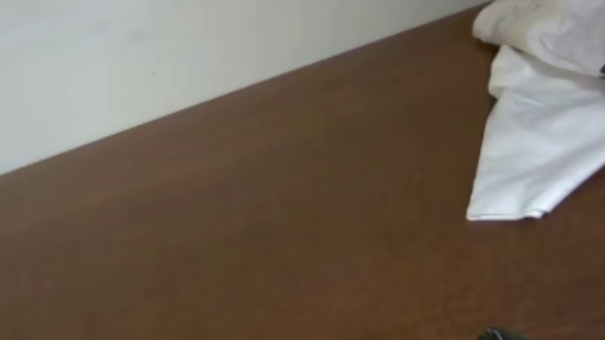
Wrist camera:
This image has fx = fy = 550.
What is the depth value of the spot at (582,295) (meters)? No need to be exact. 0.29
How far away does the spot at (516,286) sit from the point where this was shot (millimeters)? 306
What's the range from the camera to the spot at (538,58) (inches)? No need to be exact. 18
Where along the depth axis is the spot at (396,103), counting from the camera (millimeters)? 497
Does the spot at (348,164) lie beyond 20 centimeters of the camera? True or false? True
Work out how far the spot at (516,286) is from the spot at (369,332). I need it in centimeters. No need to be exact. 8
